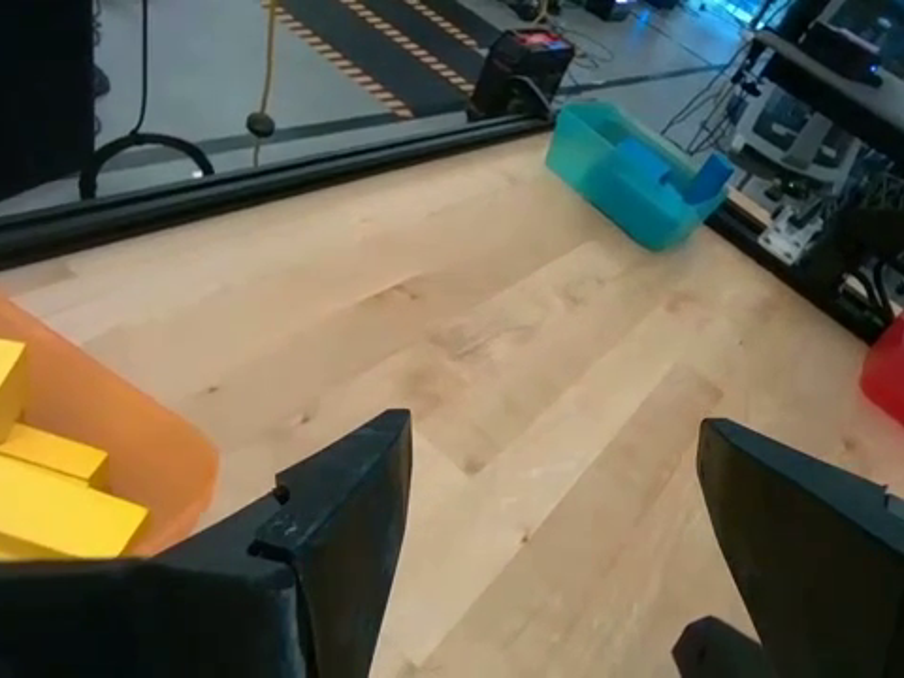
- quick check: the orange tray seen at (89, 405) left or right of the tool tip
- Left.
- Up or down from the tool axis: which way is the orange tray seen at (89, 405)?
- Down.
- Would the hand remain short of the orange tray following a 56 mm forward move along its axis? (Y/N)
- Y.
